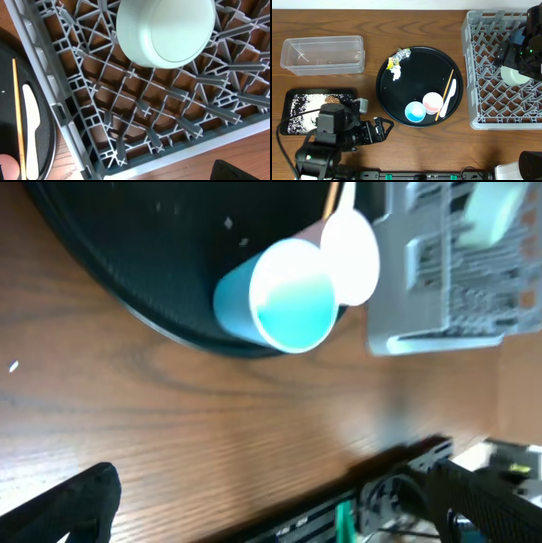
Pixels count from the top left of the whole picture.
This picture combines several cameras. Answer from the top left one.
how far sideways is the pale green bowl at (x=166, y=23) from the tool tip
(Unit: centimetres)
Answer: I'd say 6.3 centimetres right.
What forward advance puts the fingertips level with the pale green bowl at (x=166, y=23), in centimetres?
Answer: 16.2 centimetres forward.
